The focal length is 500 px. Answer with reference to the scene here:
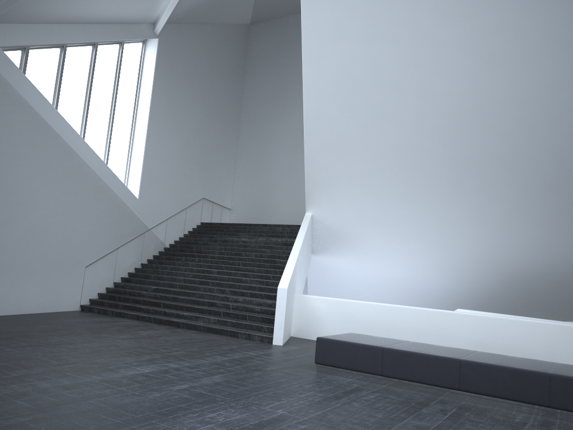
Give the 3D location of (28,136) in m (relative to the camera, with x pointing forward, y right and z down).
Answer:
(12.27, -6.37, -1.94)

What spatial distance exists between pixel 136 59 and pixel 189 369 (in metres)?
13.4

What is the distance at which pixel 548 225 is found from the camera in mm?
11802

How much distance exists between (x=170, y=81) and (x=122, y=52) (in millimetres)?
2495

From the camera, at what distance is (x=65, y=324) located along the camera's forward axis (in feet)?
36.8

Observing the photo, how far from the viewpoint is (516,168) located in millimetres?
11253

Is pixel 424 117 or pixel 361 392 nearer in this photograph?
pixel 361 392

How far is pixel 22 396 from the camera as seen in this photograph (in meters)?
5.31

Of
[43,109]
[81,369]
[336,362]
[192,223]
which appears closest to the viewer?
[81,369]

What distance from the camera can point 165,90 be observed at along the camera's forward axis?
60.7 feet

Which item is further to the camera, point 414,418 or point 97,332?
point 97,332

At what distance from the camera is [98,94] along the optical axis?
51.6 feet

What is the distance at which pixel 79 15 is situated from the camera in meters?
13.2

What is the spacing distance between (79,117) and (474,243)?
474 inches

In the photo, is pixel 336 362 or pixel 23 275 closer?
pixel 336 362

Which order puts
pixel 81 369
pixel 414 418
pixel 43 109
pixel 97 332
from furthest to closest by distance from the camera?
1. pixel 43 109
2. pixel 97 332
3. pixel 81 369
4. pixel 414 418

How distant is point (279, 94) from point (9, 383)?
20983 mm

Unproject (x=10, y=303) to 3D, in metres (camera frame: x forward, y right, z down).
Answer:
(12.01, -6.67, 2.13)

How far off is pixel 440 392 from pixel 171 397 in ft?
12.7

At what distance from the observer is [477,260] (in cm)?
1395

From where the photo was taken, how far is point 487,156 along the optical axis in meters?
11.5

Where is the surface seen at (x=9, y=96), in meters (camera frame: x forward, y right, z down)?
(11.63, -6.50, -2.79)

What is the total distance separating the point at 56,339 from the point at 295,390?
16.4 feet
